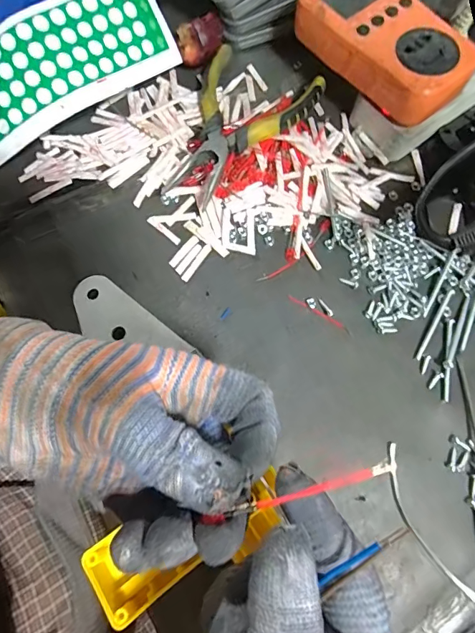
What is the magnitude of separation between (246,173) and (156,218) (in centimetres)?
7.6

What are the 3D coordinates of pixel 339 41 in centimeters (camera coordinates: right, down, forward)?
(7.3, -19.6, 29.5)

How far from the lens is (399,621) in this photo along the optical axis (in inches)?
9.92

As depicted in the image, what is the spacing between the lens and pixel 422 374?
0.948 feet

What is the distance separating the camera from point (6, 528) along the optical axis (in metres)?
0.28

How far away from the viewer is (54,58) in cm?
29.5

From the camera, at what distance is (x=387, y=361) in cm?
29.2

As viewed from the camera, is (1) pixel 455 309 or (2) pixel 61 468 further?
(1) pixel 455 309

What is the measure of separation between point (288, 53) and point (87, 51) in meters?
0.17

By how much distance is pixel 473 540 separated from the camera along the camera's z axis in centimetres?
26.4

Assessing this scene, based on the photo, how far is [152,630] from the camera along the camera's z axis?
352mm

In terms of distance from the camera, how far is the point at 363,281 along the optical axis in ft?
1.00

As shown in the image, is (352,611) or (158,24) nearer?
(352,611)

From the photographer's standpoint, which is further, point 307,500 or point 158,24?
point 158,24

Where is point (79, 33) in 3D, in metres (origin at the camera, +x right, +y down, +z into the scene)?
(-0.114, -0.206, 0.302)

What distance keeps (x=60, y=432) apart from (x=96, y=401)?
0.02 meters

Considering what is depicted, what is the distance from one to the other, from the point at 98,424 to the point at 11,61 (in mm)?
279

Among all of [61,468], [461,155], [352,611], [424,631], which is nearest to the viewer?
[352,611]

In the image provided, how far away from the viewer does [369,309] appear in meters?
0.30

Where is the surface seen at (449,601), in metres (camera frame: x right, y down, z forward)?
(0.126, 0.169, 0.254)

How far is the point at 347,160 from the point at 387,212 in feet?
0.17

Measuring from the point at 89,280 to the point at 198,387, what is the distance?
152 mm

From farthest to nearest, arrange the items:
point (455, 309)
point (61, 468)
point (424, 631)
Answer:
point (455, 309) → point (424, 631) → point (61, 468)
